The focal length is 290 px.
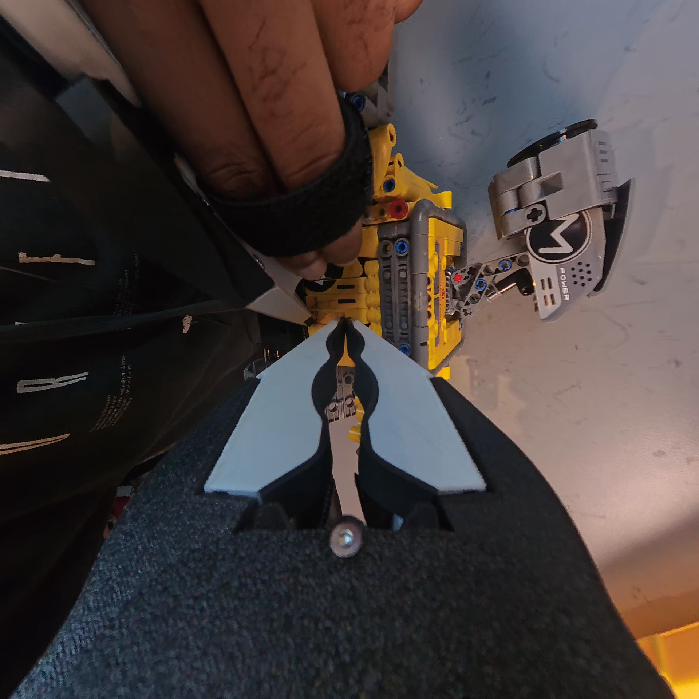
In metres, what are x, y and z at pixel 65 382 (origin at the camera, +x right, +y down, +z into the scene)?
(-0.176, 0.020, 0.182)

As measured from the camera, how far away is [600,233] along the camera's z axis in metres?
0.109

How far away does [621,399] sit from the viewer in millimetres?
174

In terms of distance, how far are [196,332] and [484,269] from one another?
22.2 centimetres

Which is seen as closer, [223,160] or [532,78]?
[223,160]

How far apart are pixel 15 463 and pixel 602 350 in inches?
13.95

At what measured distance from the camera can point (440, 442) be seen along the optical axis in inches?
2.92

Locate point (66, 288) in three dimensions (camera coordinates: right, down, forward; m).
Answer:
(-0.168, -0.036, 0.174)

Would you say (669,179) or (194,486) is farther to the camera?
(669,179)

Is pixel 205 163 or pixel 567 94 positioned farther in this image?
pixel 567 94

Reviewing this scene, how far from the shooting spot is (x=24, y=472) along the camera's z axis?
0.180 m

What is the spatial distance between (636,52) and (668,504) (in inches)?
9.44

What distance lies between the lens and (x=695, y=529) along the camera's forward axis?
16.7cm

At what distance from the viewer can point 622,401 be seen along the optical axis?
0.174 metres

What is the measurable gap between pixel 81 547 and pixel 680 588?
425 millimetres

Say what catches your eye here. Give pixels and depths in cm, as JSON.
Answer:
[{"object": "grey bucket", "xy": [560, 226], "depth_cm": 11.1}, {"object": "grey table", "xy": [567, 416], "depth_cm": 19.2}]

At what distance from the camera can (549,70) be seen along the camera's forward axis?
0.159m

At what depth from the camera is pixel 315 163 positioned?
68 millimetres
